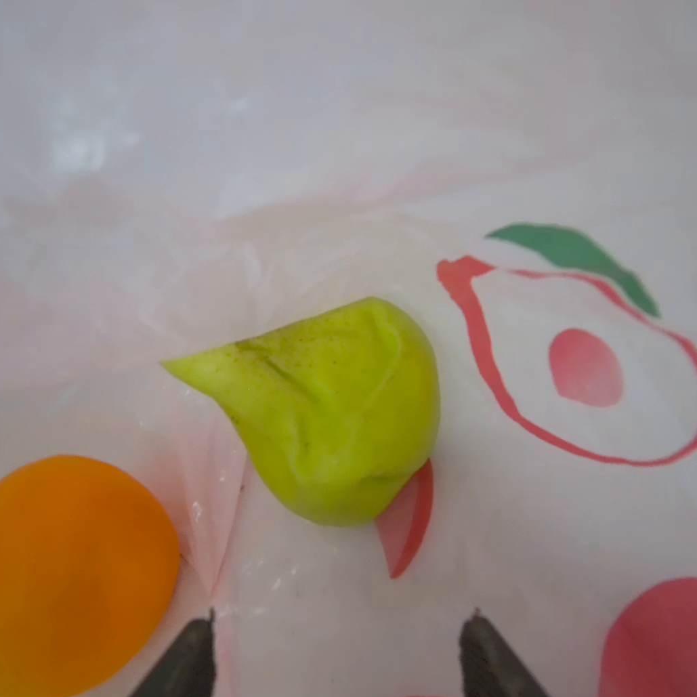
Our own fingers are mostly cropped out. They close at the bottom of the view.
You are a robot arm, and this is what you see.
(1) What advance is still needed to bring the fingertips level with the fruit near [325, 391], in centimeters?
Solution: 7
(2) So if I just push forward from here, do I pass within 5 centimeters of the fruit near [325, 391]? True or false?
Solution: True
